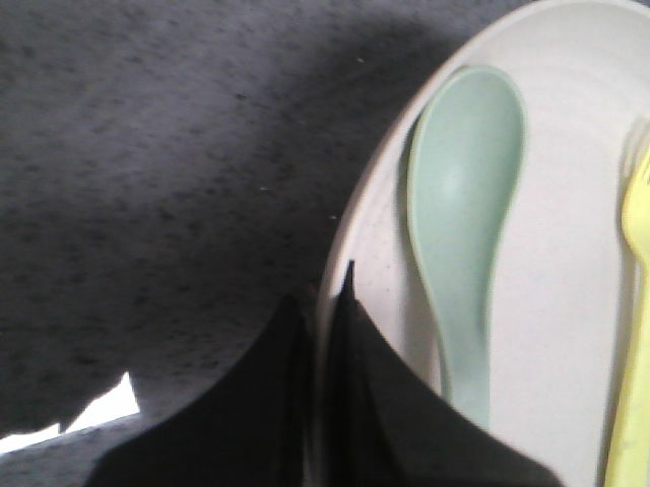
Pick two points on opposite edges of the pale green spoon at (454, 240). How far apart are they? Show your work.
Real size ≈ 9.2 cm
Edges: (439, 355), (477, 67)
Apparent size = √((477 - 439)² + (355 - 67)²) = 290 px
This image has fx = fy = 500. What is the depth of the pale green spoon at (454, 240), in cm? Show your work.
Distance = focal length · real size / apparent size = 500 · 9.2 / 290 = 15.9 cm
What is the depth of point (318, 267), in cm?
20.5
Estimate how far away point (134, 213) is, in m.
0.17
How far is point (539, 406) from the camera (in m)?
0.19
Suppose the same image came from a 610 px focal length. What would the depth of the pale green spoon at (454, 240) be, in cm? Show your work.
Distance = focal length · real size / apparent size = 610 · 9.2 / 290 = 19.4 cm
